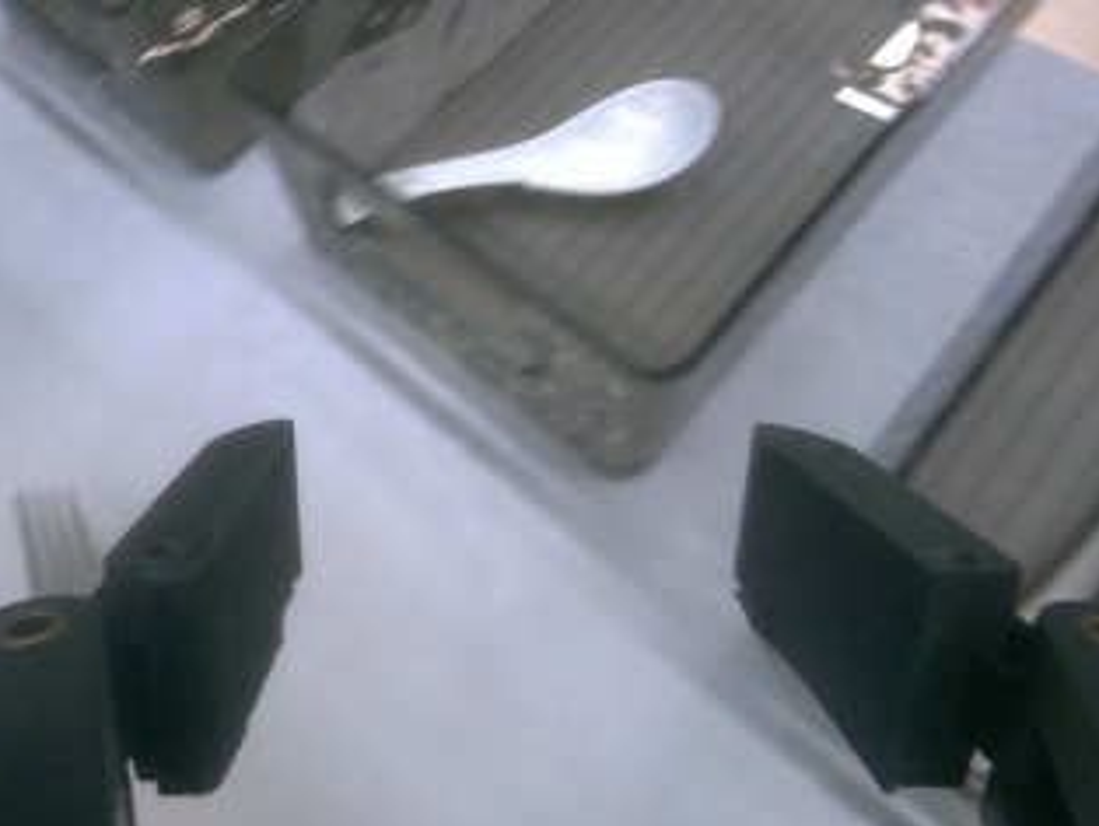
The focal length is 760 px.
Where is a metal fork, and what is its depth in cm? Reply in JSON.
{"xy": [61, 558], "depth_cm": 24.5}
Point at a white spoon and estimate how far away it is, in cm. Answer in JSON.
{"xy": [638, 134], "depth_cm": 26.0}
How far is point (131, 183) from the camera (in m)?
0.30
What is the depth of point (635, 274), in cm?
26.1
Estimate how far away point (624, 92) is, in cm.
26.7
